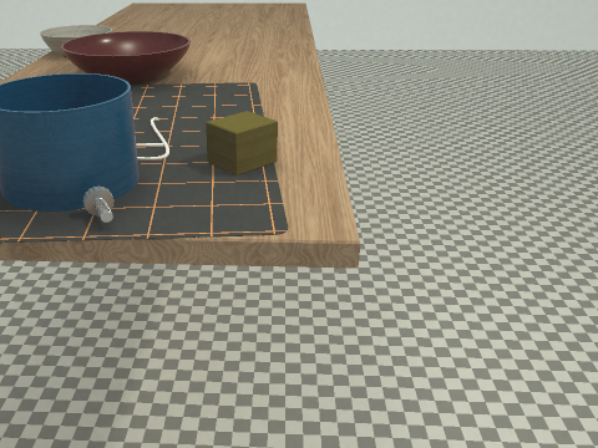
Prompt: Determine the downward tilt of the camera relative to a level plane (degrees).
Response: About 28 deg.

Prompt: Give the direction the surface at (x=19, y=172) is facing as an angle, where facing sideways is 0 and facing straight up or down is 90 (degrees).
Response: About 1 deg.

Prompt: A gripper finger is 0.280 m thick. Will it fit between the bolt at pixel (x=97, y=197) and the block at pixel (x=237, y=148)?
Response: Nope.

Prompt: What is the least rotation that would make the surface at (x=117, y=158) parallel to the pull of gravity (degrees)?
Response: About 1 deg.

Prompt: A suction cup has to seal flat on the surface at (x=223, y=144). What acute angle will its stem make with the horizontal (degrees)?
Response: About 0 deg.

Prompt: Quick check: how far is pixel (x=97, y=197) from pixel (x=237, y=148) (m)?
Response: About 0.166 m.

